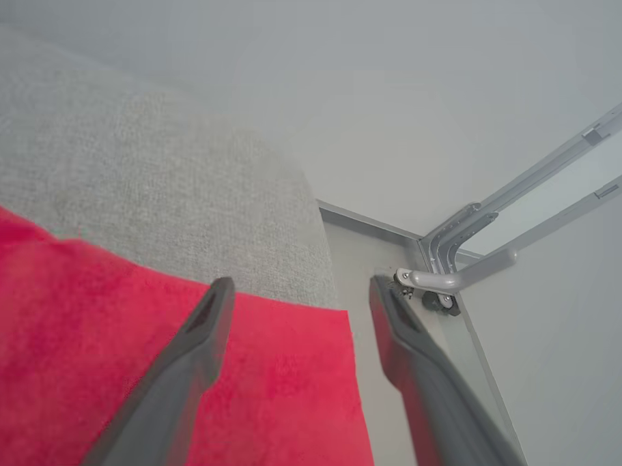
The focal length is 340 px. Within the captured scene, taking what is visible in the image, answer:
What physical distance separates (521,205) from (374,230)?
332mm

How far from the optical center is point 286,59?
1.602ft

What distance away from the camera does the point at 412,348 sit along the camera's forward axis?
7.9cm

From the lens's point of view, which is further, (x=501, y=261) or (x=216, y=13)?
(x=501, y=261)

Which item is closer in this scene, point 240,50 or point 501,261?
point 240,50

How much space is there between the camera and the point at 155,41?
44.7 cm

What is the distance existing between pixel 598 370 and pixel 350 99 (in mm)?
592

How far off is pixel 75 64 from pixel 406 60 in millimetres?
435

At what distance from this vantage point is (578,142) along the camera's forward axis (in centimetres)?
63.9

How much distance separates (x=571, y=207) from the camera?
622mm

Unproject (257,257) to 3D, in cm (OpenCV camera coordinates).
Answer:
(-3.3, 1.5, 20.9)

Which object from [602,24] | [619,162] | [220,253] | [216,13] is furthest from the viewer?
[619,162]

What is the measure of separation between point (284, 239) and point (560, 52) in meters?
0.555

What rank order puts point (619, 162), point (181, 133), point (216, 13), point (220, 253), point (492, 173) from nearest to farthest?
point (220, 253) < point (181, 133) < point (216, 13) < point (619, 162) < point (492, 173)

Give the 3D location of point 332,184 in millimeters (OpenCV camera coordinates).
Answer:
(41, -96, 680)

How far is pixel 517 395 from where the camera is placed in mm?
645

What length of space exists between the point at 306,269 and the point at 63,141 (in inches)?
6.24

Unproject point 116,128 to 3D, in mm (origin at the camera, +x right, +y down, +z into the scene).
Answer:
(-116, -62, 199)

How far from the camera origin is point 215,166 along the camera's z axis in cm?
22.9

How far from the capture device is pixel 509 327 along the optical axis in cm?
69.1

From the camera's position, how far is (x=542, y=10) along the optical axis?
1.555ft

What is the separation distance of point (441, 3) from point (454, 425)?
538 mm
